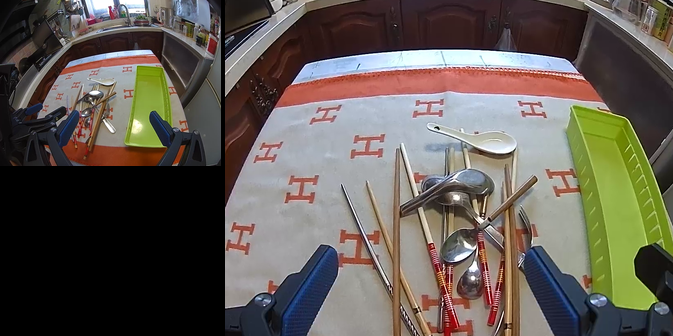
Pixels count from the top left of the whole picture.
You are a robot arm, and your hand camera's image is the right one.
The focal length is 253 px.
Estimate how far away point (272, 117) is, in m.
0.398
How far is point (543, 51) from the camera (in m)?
0.900
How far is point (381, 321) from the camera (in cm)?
20.8
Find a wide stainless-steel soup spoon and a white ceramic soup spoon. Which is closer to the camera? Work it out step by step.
Wide stainless-steel soup spoon: pixel (459, 184), depth ~ 27.5 cm
White ceramic soup spoon: pixel (479, 139), depth ~ 33.6 cm
Depths: 27.5 < 33.6
Answer: wide stainless-steel soup spoon
